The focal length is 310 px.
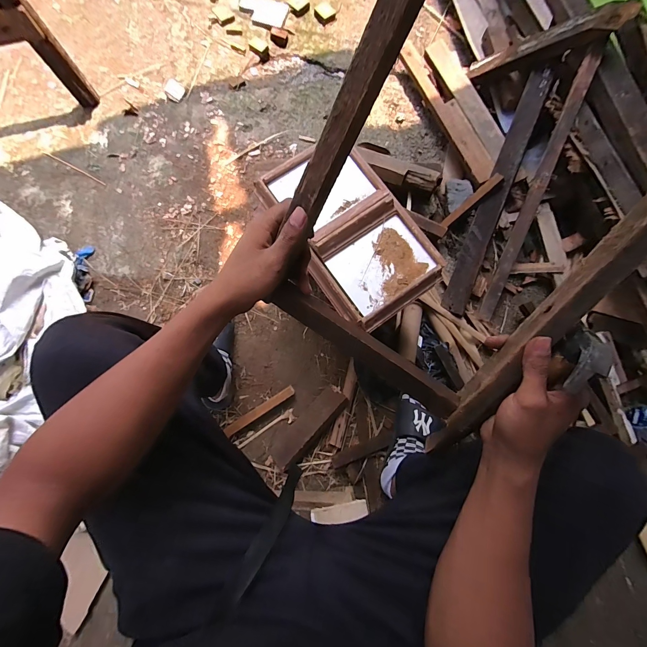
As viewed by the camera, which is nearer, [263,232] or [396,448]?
[263,232]

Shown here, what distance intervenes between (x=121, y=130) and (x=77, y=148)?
14.9 centimetres

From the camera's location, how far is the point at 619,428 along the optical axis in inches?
29.71

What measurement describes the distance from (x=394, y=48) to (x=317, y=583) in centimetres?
55.5

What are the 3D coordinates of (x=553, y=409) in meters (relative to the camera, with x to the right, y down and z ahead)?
(0.211, 0.079, 0.282)

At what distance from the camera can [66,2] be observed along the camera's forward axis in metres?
1.14

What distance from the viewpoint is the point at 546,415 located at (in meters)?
0.28

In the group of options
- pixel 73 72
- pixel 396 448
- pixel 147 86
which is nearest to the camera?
pixel 396 448

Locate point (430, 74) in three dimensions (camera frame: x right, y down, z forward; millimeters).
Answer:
(331, -772, 953)

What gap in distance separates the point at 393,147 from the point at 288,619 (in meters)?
1.14

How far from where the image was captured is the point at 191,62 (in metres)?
1.07

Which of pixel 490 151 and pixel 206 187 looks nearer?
pixel 490 151

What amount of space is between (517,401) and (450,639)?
239 millimetres

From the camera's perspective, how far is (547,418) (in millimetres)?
282

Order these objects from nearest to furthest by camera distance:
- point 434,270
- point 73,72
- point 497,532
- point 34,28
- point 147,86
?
point 497,532 → point 434,270 → point 34,28 → point 73,72 → point 147,86

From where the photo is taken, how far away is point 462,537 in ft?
1.06

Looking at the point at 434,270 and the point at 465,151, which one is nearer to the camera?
the point at 434,270

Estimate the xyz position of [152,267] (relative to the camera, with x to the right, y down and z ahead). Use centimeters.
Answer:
(-50.2, -16.5, 90.2)

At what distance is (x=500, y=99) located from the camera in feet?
3.05

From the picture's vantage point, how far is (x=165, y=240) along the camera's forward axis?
919mm

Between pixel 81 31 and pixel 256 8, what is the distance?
0.63 metres

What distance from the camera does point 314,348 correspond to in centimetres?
86.3

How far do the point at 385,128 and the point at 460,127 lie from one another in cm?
23.4
